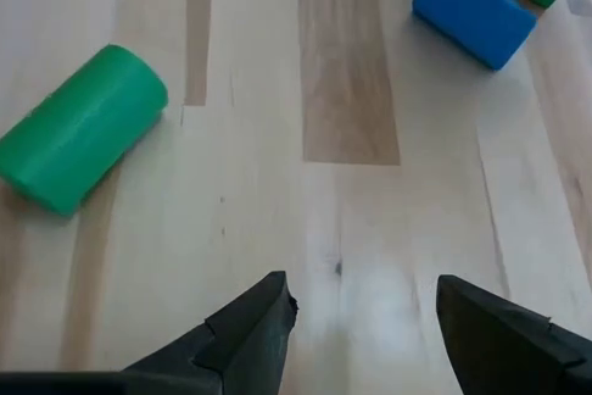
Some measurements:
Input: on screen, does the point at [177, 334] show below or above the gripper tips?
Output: below
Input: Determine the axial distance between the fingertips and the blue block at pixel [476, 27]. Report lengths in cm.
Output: 12.6
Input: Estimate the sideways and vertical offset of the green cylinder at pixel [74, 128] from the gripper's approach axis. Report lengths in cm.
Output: left 9.8, then up 3.8
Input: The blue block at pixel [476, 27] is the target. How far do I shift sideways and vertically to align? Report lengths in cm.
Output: right 6.4, then up 7.8
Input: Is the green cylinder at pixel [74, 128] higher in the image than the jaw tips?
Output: yes
